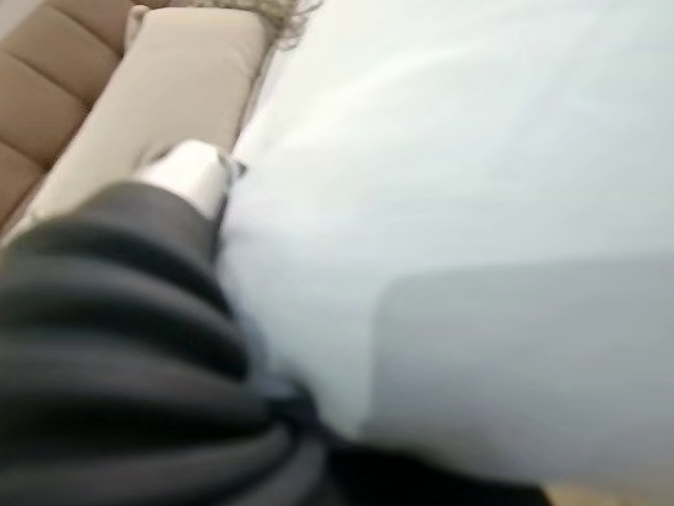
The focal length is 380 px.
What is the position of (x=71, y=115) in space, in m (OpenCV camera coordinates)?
(-0.580, -0.300, 0.790)

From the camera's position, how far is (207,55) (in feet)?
2.54

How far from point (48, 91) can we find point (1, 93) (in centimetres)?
8.3

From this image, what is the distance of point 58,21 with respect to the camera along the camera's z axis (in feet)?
2.72

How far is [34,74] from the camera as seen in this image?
764 millimetres

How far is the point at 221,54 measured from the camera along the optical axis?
778 mm

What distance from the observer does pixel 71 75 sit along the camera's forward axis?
813 millimetres

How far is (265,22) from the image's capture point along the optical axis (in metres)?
0.85

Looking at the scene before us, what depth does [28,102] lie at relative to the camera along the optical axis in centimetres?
74.2

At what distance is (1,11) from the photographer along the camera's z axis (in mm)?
856

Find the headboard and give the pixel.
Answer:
[28,96]

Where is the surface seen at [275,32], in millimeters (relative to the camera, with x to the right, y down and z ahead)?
(-144, -509, 851)
